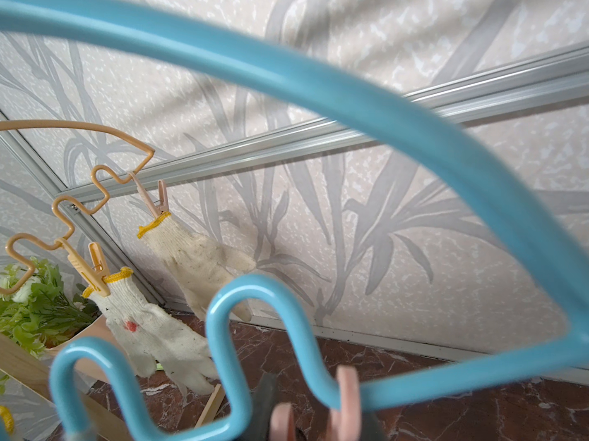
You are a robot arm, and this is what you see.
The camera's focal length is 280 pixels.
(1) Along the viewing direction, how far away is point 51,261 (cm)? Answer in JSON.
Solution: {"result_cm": 73.1}
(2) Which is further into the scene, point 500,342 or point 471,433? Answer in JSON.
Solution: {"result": "point 500,342"}
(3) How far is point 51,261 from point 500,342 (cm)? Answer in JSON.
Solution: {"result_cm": 98.9}
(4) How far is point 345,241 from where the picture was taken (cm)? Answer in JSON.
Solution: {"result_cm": 44.8}
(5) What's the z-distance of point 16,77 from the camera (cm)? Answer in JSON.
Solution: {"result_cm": 56.0}
